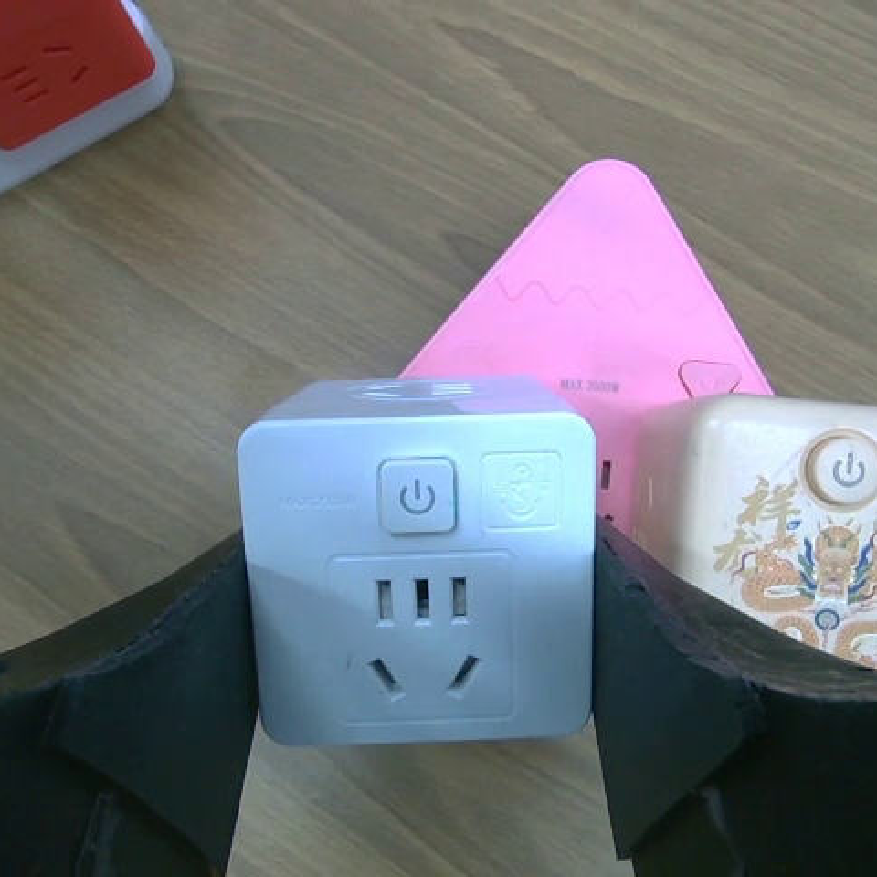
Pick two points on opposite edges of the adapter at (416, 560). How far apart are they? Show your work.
Real size ≈ 5.7 cm
Endpoints: (247, 564), (593, 557)
Size in the image = √((593 - 247)² + (564 - 557)²) = 346 px
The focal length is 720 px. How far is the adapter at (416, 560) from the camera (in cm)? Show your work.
Distance from the camera = focal length · real size / size in the image = 720 · 5.7 / 346 = 11.9 cm
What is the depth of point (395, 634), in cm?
12.0
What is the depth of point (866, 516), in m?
0.131
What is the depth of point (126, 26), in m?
0.213
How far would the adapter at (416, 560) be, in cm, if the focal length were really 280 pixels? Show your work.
Distance from the camera = focal length · real size / size in the image = 280 · 5.7 / 346 = 4.6 cm
